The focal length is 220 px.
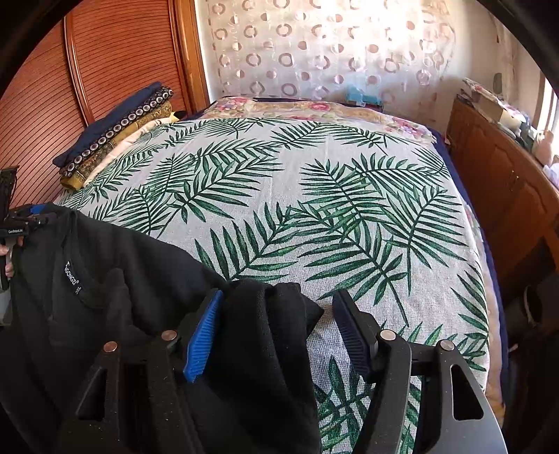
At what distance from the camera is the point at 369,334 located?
3.03 inches

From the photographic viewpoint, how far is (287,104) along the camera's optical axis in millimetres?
1055

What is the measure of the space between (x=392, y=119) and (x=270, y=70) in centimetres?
122.4

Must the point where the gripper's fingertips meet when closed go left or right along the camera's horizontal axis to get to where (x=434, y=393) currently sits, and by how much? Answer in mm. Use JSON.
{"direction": "right", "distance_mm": 50}

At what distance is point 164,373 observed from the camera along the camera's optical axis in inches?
2.20

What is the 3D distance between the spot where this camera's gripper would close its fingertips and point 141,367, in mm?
85

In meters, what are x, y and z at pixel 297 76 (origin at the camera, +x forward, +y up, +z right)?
(1.471, 1.402, 0.201)

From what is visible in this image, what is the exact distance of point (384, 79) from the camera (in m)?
1.236

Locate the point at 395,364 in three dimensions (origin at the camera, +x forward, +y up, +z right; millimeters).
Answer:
(58, -40, 41)

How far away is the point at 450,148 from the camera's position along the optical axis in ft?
3.984

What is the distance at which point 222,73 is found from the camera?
1.618 meters

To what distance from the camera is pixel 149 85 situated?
746 millimetres

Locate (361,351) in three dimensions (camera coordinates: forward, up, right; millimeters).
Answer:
(72, -41, 33)

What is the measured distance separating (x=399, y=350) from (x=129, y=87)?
1.167 metres

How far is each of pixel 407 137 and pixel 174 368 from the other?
3.445ft

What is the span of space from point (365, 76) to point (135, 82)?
161.4cm

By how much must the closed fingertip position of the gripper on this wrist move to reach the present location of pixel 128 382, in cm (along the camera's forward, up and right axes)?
(-7.5, -1.2, -5.2)

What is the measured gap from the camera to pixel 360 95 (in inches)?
53.15

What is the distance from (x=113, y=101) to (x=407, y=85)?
1953mm

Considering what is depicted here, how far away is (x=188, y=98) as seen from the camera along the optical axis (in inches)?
41.50

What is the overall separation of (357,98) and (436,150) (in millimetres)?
993
